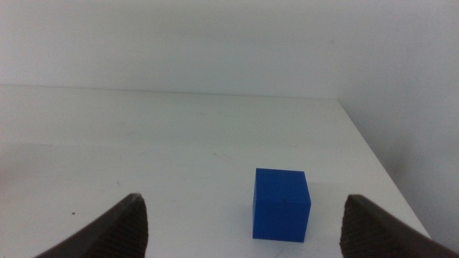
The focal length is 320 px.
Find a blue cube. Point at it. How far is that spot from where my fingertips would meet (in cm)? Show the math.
Where the fingertips would meet: pixel (244, 218), depth ~ 11.9 cm
Blue cube: pixel (281, 203), depth ~ 28.7 cm
Ahead = object depth - fingertip depth = 28.7 - 11.9 = 16.8 cm
Right of the fingertips ~ 4.3 cm
Down from the fingertips ~ 3.2 cm
Distance = sqrt(ahead**2 + right**2 + down**2) = sqrt(16.8**2 + 4.3**2 + 3.2**2) = 17.6 cm
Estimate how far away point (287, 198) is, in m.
0.290
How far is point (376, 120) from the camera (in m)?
0.668
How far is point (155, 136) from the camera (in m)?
0.487
